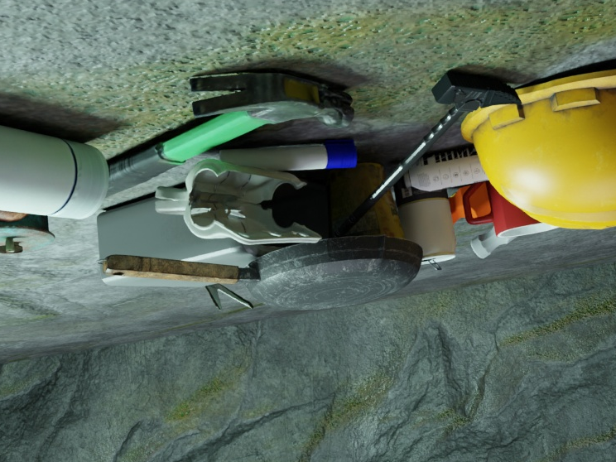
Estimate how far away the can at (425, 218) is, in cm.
92.1
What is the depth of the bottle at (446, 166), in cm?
87.4
